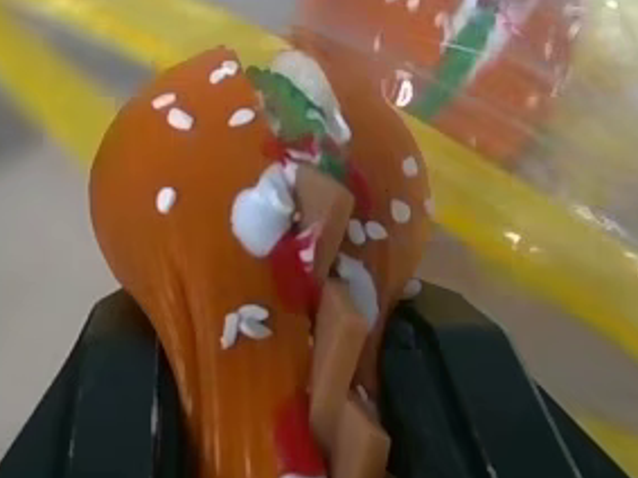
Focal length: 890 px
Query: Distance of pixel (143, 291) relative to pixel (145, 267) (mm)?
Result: 2
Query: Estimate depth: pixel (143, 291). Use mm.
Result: 74
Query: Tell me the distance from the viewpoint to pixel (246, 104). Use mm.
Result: 76
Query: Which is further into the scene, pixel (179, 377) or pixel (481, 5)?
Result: pixel (481, 5)
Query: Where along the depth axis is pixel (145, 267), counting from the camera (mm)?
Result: 74
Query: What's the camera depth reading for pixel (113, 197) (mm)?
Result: 78
